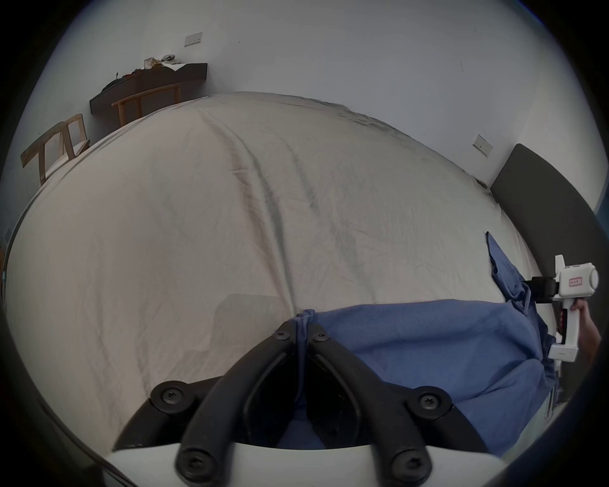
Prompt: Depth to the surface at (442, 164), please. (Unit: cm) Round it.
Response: 62 cm

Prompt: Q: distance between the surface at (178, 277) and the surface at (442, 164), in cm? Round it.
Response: 97 cm

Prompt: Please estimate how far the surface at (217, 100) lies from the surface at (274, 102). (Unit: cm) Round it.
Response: 26 cm

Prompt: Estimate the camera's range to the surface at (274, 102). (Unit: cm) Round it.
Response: 62 cm

